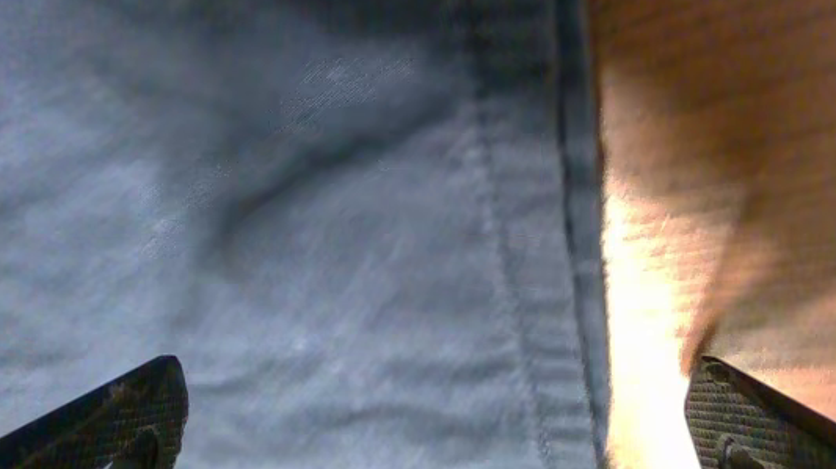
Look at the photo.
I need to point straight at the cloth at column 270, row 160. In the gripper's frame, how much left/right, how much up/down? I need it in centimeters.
left 3.0cm and up 4.1cm
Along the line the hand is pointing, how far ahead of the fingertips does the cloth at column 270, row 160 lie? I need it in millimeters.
about 16mm
